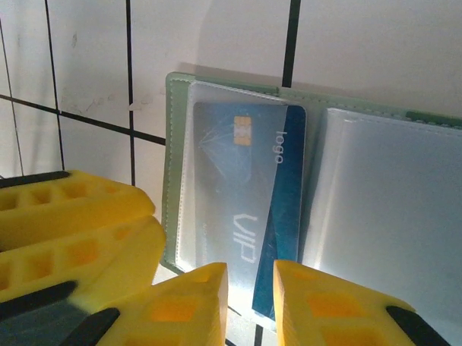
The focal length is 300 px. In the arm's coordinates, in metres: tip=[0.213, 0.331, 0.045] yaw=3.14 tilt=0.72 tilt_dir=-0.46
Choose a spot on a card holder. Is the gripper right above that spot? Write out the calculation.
Card holder: pixel (395, 209)
Where the gripper would land: (289, 249)
Error right in the image ~ 0.035 m
Error up in the image ~ 0.022 m
Image right, in the arm's axes = (cos(yaw), sin(yaw)) = (cos(3.14), sin(3.14)) = (-1.000, 0.002)
Image up, in the arm's axes = (-sin(yaw), cos(yaw)) = (-0.002, -1.000)
Move = error right * image right + error up * image up = 0.035 * (-1.000, 0.002) + 0.022 * (-0.002, -1.000) = (-0.035, -0.022) m
Target = tip + move = (0.213, 0.331) + (-0.035, -0.022) = (0.178, 0.309) m
Length of the move = sqrt((-0.035)**2 + (-0.022)**2) = 0.041 m
Lined up (within 0.02 m)? 0.041 >= 0.02, so no
